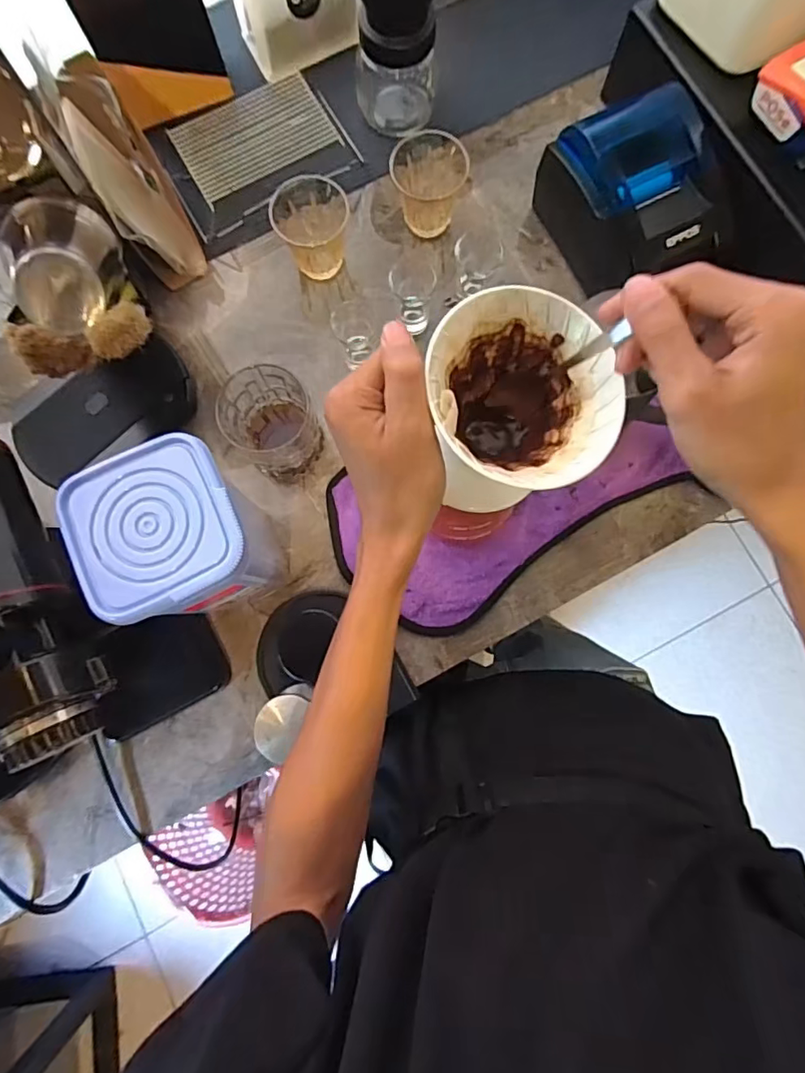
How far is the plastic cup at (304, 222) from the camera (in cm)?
54.5
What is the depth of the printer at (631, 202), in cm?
53.1
